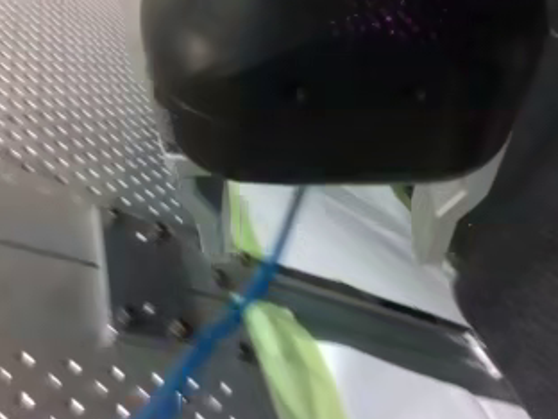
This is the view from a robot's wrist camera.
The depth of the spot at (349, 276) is 490 millimetres.
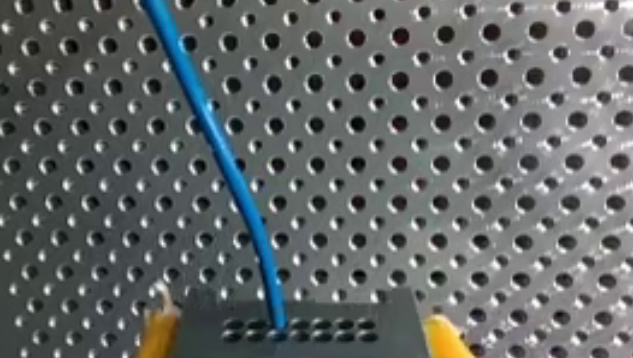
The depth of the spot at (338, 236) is 368 millimetres.
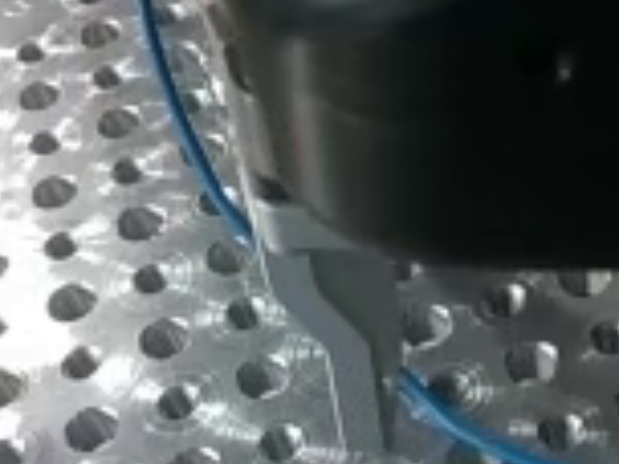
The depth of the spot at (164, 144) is 251 millimetres.
